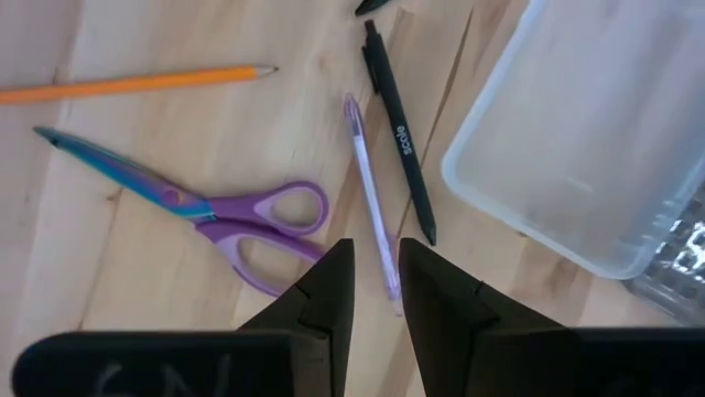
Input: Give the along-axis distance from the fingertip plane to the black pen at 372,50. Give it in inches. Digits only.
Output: 5.3
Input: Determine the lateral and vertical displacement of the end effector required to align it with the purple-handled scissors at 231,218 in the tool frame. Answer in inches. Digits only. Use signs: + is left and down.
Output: [+3.4, +1.4]
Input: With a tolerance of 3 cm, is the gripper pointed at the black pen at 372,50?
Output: no
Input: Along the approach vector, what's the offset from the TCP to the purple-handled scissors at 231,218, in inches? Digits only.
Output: 4.3
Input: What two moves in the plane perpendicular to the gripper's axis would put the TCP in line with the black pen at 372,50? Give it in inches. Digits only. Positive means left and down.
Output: [-0.1, -2.5]
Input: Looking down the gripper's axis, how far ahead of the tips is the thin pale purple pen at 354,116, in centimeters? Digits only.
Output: 12.8
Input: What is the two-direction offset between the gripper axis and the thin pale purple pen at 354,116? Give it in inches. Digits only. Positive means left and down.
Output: [+0.4, -1.0]
